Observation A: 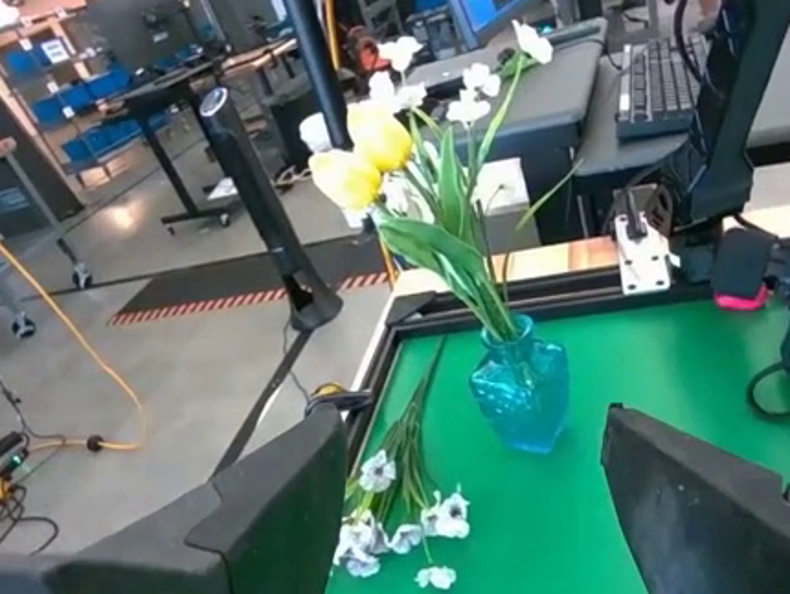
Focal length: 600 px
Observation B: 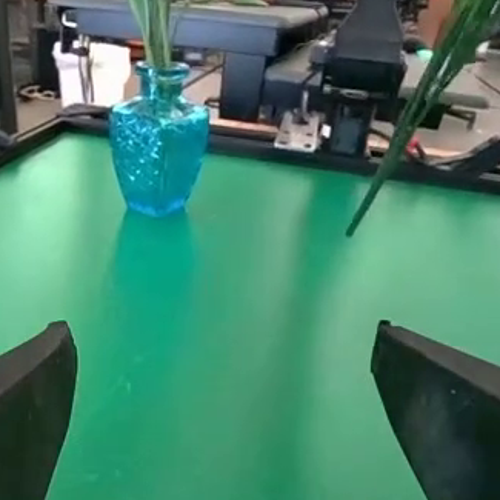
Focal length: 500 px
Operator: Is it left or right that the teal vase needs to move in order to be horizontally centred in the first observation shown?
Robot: left
